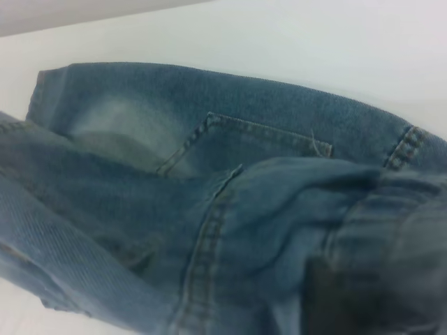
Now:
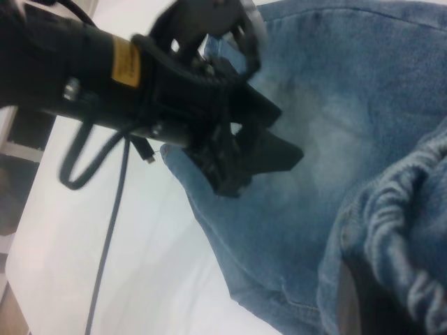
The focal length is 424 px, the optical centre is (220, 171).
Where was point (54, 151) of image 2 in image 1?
out of view
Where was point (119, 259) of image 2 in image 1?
out of view
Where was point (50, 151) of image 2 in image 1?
out of view
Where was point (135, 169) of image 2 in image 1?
out of view
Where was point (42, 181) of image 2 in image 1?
out of view
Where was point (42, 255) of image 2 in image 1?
out of view
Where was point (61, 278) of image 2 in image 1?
out of view
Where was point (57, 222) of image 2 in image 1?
out of view
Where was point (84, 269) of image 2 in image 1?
out of view
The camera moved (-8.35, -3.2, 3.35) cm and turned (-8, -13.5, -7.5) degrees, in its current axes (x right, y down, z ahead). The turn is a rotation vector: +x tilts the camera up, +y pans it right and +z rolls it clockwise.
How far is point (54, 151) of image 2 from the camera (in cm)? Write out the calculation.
Same point in image 1: out of view, so can't triangulate
Depth: about 80.5 cm
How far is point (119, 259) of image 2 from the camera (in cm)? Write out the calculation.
Same point in image 1: out of view, so can't triangulate
Depth: about 56.5 cm
